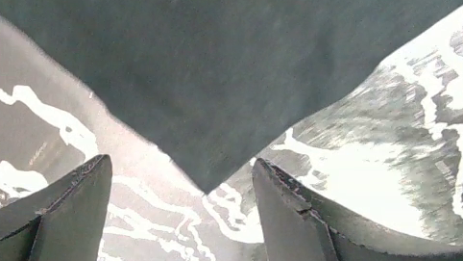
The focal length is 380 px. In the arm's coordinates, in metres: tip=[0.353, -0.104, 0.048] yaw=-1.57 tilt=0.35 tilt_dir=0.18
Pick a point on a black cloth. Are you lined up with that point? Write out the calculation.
Black cloth: pixel (220, 11)
Where the gripper would land: (188, 119)
Offset right in the image ≈ 0.013 m
Offset up in the image ≈ 0.052 m
Image right, in the arm's axes = (cos(yaw), sin(yaw)) = (cos(-1.57), sin(-1.57)) = (0.001, -1.000)
Image up, in the arm's axes = (-sin(yaw), cos(yaw)) = (1.000, 0.001)
Move = offset right * image right + offset up * image up = 0.013 * (0.001, -1.000) + 0.052 * (1.000, 0.001) = (0.052, -0.013) m
Goal = tip + move = (0.353, -0.104) + (0.052, -0.013) = (0.405, -0.117) m
Distance to move = sqrt(0.052^2 + (-0.013)^2) = 0.054 m
Lined up (within 0.02 m)? 0.054 >= 0.02, so no
